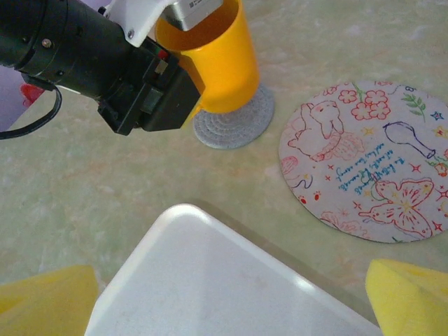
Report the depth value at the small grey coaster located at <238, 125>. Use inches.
12.9
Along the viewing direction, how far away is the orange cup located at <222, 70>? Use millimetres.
238
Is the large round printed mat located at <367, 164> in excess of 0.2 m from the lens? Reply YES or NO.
YES
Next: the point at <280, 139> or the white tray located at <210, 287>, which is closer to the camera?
white tray located at <210, 287>
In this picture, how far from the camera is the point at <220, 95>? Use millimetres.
263
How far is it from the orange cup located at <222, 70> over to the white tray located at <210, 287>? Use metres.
0.199
